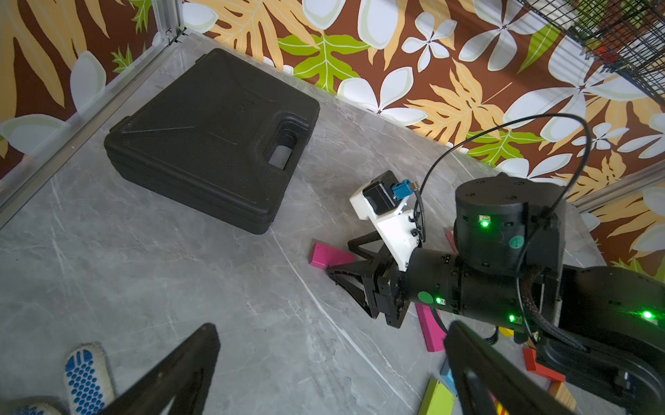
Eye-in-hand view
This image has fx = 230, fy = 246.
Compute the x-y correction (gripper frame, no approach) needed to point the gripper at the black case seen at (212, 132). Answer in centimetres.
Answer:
Move 14.5 cm left and 3.3 cm up.
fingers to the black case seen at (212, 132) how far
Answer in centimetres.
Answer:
Looks like 27.3 cm.
